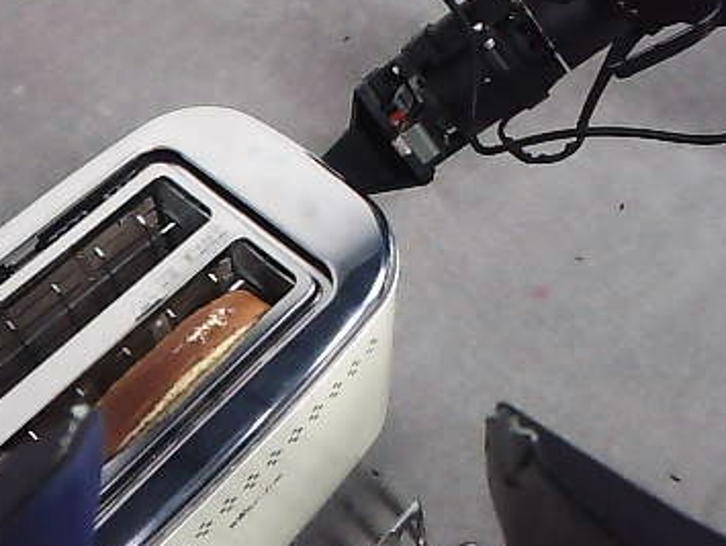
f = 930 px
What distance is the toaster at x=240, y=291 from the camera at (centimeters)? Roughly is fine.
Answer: 40 cm
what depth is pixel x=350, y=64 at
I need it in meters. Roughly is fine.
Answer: 0.70 m
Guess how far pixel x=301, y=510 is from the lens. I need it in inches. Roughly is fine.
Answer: 19 in
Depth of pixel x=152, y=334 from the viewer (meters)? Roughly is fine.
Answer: 0.39 m
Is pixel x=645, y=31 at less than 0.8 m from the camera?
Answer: Yes
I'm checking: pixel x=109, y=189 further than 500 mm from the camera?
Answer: No
